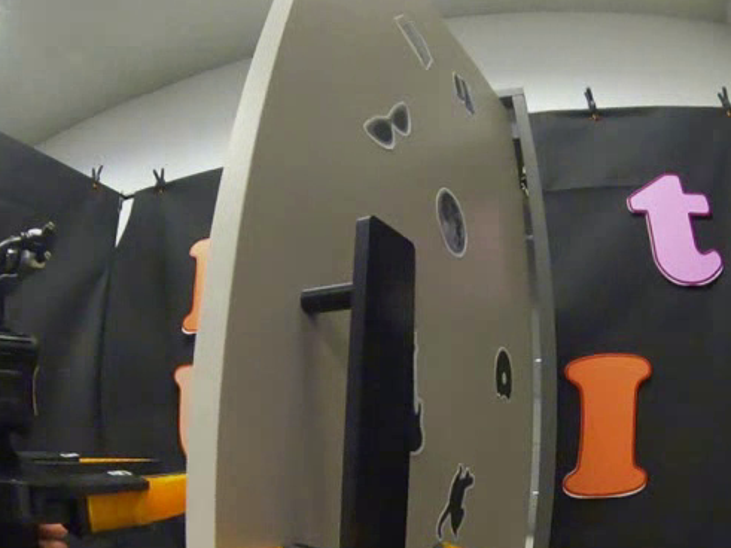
Estimate the distance from the camera to the spot at pixel (43, 362). Measure in cm. Just the number. Answer: 71.2
Tell me the distance from the camera to the spot at pixel (119, 402). Measure in cm. Just the number. Answer: 68.5
Length of the straight line joining the spot at pixel (43, 362) and the spot at pixel (124, 368), in cm? Just the number. Answer: 18.1
Let me know the depth of the spot at pixel (124, 368). Measure in cm. Just the number. Answer: 71.1
How far into the scene is the spot at pixel (54, 429), counting from the camera, in cm? Just the number. Answer: 67.5
